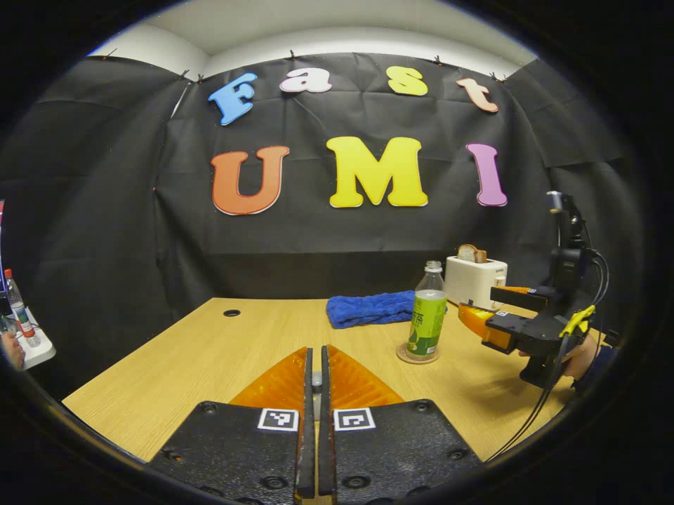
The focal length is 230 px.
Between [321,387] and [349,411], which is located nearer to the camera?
[349,411]

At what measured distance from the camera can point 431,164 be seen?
684 millimetres

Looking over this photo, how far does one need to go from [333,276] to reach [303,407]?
0.621m

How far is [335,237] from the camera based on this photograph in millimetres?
688

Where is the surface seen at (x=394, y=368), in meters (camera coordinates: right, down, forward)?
(0.103, 0.222, 0.326)

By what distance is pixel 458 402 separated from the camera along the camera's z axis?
0.700 feet

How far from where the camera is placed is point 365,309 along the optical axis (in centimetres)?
55.3

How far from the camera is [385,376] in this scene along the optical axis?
305mm

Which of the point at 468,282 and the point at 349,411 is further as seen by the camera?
the point at 468,282

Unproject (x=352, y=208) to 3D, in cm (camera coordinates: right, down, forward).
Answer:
(5.1, -15.6, 69.3)

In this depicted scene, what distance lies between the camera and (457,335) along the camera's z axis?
418 millimetres

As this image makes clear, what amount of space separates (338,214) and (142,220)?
70.9 centimetres

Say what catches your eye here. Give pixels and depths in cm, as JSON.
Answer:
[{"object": "bottle", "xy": [425, 319], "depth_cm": 32.8}]

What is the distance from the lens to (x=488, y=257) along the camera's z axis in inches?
27.27

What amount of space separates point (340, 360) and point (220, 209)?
2.427 feet

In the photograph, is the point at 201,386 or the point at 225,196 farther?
the point at 225,196

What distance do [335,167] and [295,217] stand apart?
0.235 metres

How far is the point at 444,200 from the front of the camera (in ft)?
2.241
